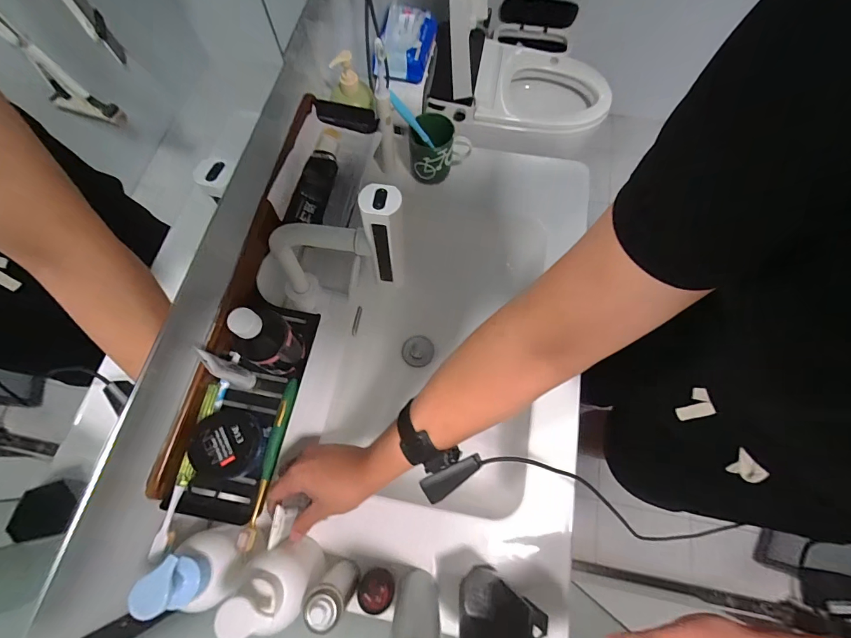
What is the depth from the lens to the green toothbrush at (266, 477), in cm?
43.7
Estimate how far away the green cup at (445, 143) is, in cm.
70.1
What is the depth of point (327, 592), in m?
0.427
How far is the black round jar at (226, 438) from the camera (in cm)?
42.5
